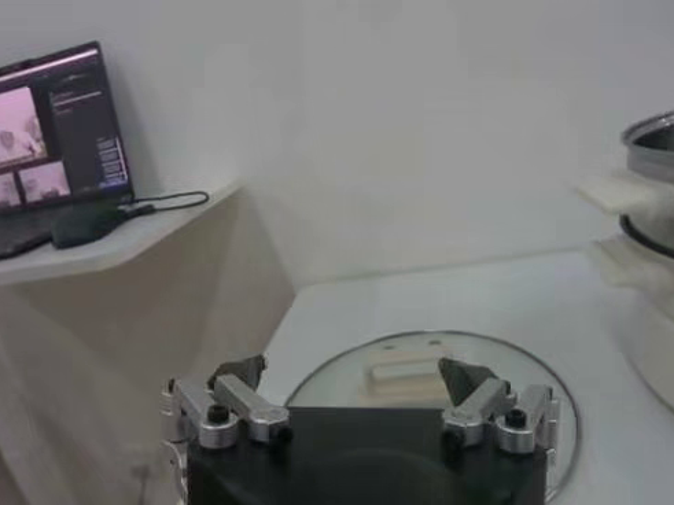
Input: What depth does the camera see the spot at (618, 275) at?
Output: 34.1 cm
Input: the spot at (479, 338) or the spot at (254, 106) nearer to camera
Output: the spot at (479, 338)
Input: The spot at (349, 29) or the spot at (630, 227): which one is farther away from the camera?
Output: the spot at (349, 29)
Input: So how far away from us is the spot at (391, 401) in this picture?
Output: 41.4 cm
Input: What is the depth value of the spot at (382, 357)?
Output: 42.9 cm
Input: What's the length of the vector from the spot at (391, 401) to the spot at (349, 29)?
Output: 52.7 cm
